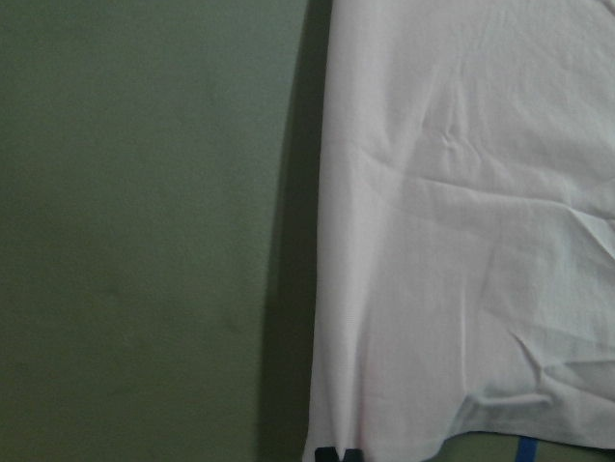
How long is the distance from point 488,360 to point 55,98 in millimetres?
197

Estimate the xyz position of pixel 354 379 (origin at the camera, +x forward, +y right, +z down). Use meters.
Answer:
(0.166, 0.017, 0.055)

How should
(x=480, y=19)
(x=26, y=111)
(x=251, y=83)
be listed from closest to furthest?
(x=26, y=111) < (x=251, y=83) < (x=480, y=19)

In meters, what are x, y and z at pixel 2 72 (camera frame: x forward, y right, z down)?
(0.148, -0.101, -0.053)

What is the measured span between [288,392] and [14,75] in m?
0.15

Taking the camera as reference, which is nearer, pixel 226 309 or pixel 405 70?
pixel 226 309

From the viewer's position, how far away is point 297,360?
0.17 metres

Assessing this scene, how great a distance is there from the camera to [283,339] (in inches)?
6.73

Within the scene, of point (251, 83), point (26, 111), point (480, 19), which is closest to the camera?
point (26, 111)

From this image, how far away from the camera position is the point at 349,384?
0.532 feet

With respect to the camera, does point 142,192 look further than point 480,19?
No

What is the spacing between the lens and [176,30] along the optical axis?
16.7 cm

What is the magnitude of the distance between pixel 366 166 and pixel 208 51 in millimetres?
75

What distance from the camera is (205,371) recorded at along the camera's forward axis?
16.2 centimetres

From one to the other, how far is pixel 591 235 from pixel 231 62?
0.616ft

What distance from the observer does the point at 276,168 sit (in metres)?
0.17

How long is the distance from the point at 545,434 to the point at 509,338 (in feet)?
0.16

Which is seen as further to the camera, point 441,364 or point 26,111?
point 441,364

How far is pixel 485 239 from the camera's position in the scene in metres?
0.20

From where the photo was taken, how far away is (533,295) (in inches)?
8.10

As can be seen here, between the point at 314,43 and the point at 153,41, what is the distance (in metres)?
0.06

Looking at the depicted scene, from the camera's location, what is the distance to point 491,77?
0.680 feet

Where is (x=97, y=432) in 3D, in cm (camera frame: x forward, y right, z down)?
(15.0, -7.0, 6.7)
